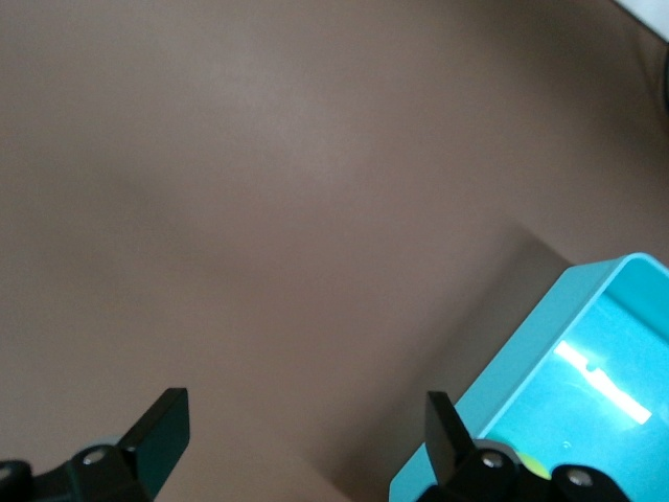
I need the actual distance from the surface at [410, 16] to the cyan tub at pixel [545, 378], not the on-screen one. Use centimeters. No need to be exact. 39 cm or so.
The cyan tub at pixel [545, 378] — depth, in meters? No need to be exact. It's 0.40 m away.
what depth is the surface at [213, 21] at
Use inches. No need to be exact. That's 17 in.
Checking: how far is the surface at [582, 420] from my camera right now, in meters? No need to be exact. Estimated at 0.40 m.
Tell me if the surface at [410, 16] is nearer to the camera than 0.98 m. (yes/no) yes
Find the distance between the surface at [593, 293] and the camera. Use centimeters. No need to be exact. Approximately 31 cm.
